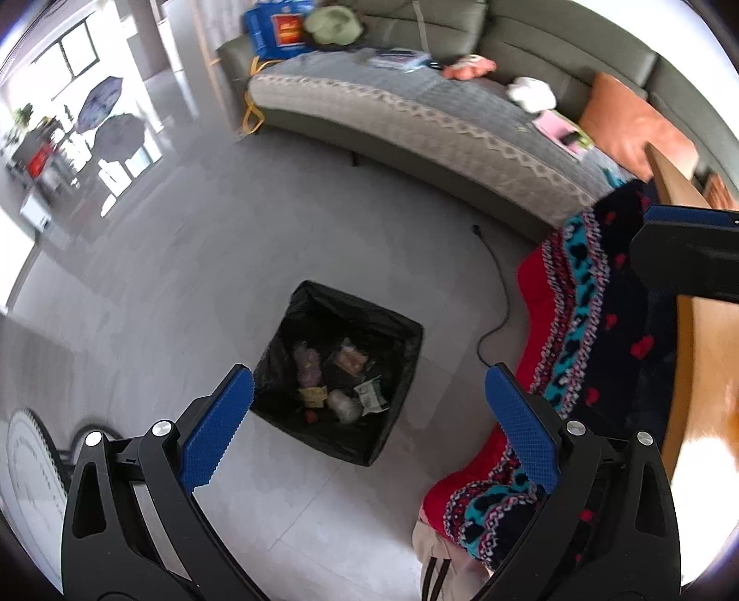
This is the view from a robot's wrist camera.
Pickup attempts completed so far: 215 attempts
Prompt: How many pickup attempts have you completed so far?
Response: 215 attempts

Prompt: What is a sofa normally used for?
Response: It is used for sitting or lounging on.

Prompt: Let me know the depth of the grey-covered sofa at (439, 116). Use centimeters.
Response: Roughly 65.8cm.

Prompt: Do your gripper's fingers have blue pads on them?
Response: Yes, both fingers have blue pads.

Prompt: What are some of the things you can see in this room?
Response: Sofa, lined bin, orange cushion, umbrellas, table, patterned cloth

